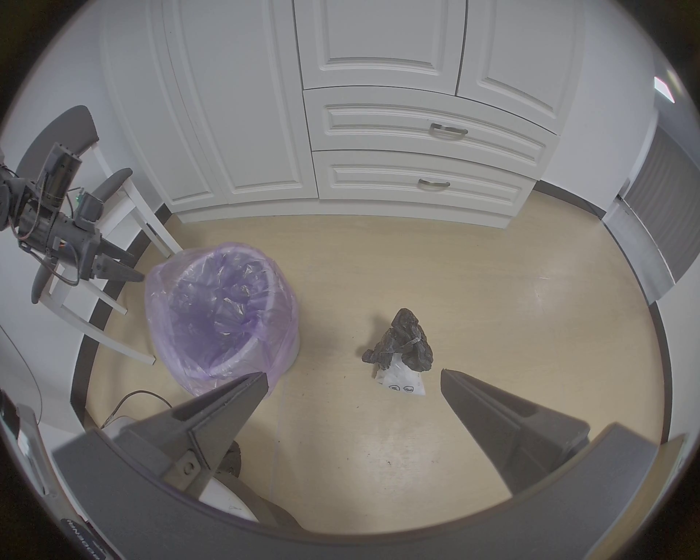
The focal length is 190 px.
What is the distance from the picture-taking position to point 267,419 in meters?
0.353

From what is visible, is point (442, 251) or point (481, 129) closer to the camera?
point (481, 129)

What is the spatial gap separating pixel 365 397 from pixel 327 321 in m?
0.209

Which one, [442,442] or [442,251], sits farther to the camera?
[442,251]

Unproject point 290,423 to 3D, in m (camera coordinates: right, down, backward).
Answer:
(-0.132, 0.318, -0.350)

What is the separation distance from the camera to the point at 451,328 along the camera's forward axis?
459mm

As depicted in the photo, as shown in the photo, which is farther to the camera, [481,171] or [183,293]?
[481,171]

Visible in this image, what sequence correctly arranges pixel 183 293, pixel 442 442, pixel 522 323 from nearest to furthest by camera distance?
1. pixel 183 293
2. pixel 442 442
3. pixel 522 323

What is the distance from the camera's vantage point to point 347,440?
32.9 cm

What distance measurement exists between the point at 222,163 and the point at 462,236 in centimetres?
92.8

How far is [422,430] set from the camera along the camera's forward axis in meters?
0.331

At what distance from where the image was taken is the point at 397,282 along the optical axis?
548 mm

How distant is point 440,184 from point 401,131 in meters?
0.218

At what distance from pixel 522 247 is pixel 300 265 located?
890 millimetres

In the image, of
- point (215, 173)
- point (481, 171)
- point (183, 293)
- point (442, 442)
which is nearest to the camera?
point (183, 293)

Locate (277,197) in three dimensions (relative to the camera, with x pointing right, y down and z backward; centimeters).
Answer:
(-27.6, -31.8, -66.0)

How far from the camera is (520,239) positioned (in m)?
0.647

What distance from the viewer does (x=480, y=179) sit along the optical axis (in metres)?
0.513

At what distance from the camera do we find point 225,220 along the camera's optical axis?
764 millimetres

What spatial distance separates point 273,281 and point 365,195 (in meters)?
0.502

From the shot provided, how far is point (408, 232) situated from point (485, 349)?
459mm

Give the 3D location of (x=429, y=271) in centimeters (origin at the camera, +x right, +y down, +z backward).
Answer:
(24.9, -3.0, -56.6)

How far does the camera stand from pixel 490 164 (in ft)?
1.506
